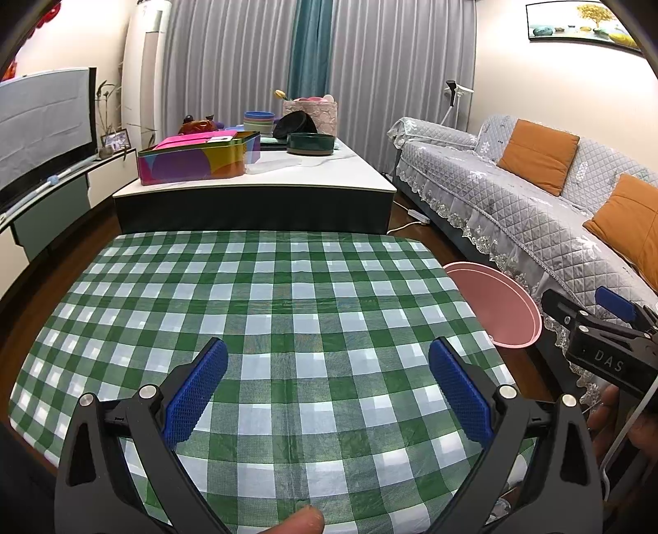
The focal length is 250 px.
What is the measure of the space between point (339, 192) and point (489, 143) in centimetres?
178.4

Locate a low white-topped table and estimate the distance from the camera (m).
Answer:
(288, 173), 0.487 m

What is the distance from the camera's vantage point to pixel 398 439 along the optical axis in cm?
18.5

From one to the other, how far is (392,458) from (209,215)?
1.548 feet

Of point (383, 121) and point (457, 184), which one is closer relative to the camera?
point (457, 184)

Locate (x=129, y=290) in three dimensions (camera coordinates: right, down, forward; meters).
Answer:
(-0.311, 0.035, 0.302)

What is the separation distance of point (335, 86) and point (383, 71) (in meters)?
0.463

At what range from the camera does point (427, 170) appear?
128.8 centimetres

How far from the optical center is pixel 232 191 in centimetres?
41.8

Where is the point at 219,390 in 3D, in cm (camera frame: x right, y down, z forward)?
(-10.9, 12.1, 21.3)

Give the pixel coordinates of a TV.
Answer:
(45,127)

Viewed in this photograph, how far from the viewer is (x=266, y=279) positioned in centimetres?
36.1

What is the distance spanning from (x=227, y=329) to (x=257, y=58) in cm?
228.4

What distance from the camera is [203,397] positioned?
0.269ft

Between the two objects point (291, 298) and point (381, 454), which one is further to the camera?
point (291, 298)

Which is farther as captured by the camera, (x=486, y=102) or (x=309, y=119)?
(x=486, y=102)

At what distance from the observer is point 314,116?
834mm

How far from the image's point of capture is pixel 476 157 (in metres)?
1.458

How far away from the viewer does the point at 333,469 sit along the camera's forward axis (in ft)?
0.530
